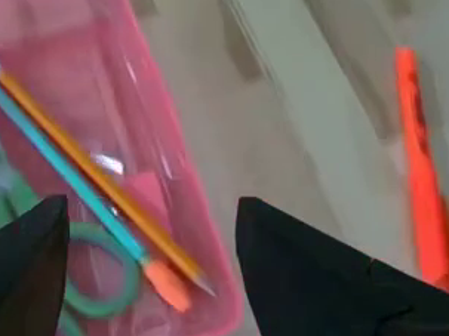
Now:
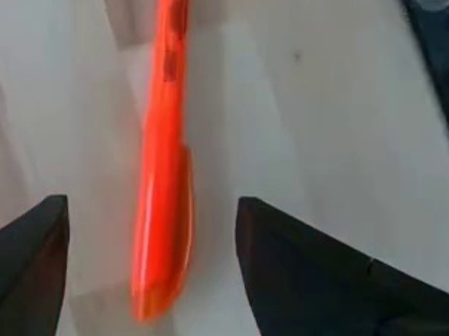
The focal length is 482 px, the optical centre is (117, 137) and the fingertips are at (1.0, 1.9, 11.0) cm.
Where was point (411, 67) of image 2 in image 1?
out of view
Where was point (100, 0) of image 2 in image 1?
[362, 112]
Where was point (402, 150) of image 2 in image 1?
out of view
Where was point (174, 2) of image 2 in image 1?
[415, 111]
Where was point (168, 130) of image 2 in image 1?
[429, 185]
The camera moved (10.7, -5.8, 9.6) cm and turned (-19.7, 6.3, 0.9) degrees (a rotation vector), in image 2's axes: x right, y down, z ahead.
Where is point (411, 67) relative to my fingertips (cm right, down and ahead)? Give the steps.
Same point in image 1: out of view, so can't triangulate
Estimated depth ≈ 14.9 cm
Right of the camera = (x - centre x) × depth / focal length = (411 - 117) × 14.9 / 482 = 9.1 cm
Down from the camera = (y - centre y) × depth / focal length = (67 - 137) × 14.9 / 482 = -2.2 cm
Offset = (right, down, depth) - fingertips = (9.1, -2.2, 14.9) - (1.0, 1.9, 11.0) = (8.1, -4.1, 3.9) cm
If I closed now, would that point be between the fingertips? no
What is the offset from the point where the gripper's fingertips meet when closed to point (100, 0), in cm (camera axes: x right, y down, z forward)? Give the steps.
Same point in image 1: (362, 112)
Lens distortion: small
Corrected for the turn = (362, 112) rotated by (19.7, -6.3, -0.9) degrees = (313, -62)
Shift in x = 313 - 100 = 213 px
Pixels from centre = 313 - 117 = 196 px
Depth = (focal length × move right - pixels from centre × move ahead) / shift = (482 × 10.7 - 196 × 9.6) / 213 = (5157.4 - 1881.6) / 213 = 3275.8 / 213 = 15.4 cm
Right of the camera = (x - centre x) × depth / focal length = (100 - 117) × 15.4 / 482 = -0.5 cm
Down from the camera = (y - centre y) × depth / focal length = (0 - 137) × 15.4 / 482 = -4.4 cm
Offset = (right, down, depth) - fingertips = (-0.5, -4.4, 15.4) - (1.0, 1.9, 11.0) = (-1.5, -6.3, 4.4) cm
If I closed now, would that point be between the fingertips? no
